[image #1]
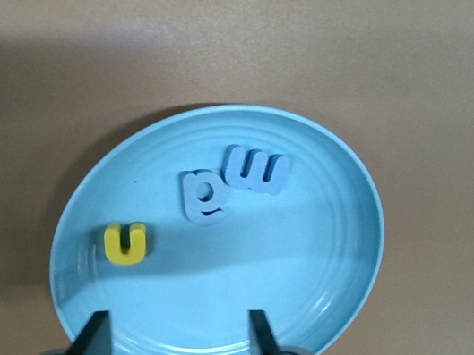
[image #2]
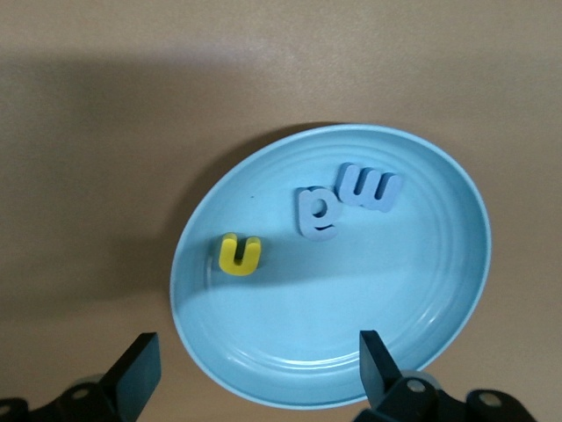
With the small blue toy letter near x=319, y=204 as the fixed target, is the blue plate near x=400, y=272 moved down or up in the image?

up

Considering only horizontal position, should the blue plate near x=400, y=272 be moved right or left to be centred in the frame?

left

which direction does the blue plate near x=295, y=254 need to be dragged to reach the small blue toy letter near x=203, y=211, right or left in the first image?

left

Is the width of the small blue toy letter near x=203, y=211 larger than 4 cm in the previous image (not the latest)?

No

